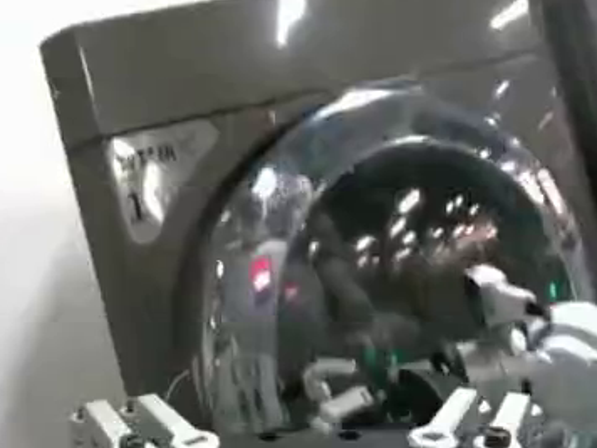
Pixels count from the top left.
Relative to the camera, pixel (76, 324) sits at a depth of 1.530 metres.
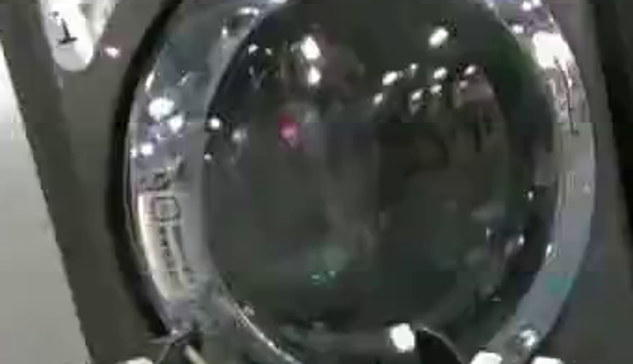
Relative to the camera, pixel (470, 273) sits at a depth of 0.743 metres.
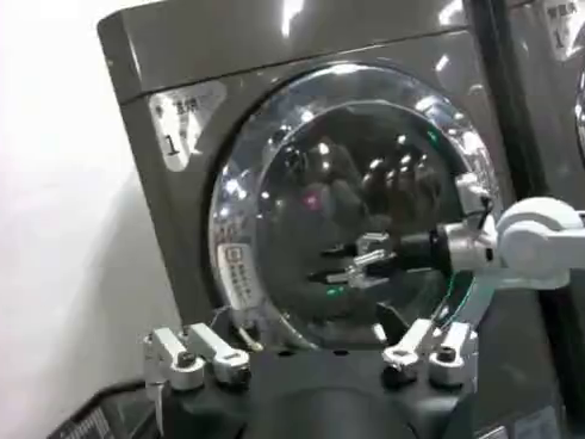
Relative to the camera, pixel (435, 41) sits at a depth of 0.741 metres.
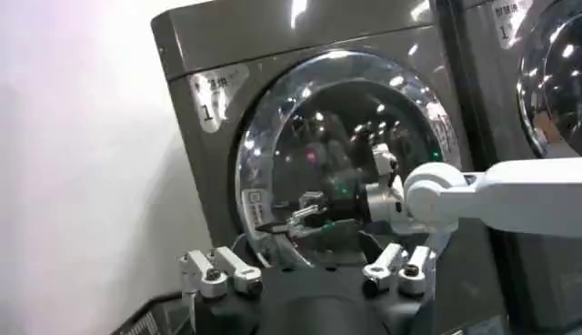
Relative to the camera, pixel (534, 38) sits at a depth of 0.822 metres.
